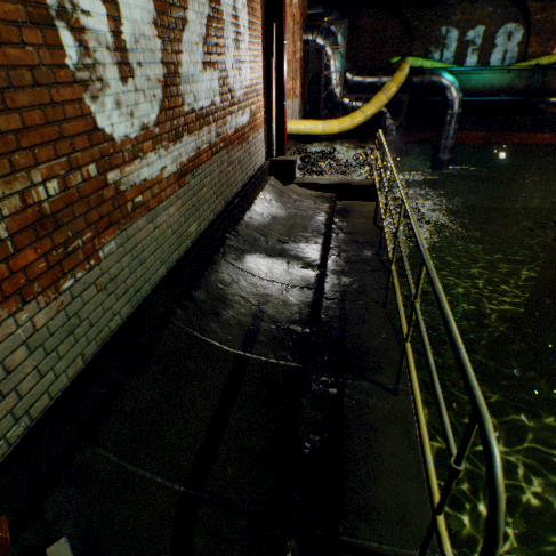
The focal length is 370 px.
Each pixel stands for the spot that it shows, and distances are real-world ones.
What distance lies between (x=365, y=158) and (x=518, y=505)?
28.7ft

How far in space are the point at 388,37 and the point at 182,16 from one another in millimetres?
18404

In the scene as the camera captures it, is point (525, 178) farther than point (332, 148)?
Yes

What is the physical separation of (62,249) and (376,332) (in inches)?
116

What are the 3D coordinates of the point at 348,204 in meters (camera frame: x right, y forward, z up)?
(1.36, 7.12, 1.43)

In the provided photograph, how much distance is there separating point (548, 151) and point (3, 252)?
21627 mm

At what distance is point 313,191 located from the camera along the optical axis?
24.4 ft

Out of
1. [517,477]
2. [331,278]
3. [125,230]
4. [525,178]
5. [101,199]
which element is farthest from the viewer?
[525,178]

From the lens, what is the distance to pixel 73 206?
2.19m

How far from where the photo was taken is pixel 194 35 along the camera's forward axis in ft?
12.0

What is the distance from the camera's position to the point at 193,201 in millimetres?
3995

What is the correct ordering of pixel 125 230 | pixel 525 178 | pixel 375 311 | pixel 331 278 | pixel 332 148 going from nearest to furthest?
pixel 125 230
pixel 375 311
pixel 331 278
pixel 332 148
pixel 525 178

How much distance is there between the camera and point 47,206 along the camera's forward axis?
199 centimetres

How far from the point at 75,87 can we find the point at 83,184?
1.85 feet

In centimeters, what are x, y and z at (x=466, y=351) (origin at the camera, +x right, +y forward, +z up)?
(545, 1086, -210)

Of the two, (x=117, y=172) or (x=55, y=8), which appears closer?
(x=55, y=8)

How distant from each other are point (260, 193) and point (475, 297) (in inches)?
411

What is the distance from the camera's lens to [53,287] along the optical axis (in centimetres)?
209

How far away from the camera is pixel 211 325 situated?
3453 mm

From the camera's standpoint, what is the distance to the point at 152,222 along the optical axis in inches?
124

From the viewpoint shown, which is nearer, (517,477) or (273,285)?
(273,285)

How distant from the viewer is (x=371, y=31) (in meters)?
17.9

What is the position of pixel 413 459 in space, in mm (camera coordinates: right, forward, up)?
(950, 2630, -1272)
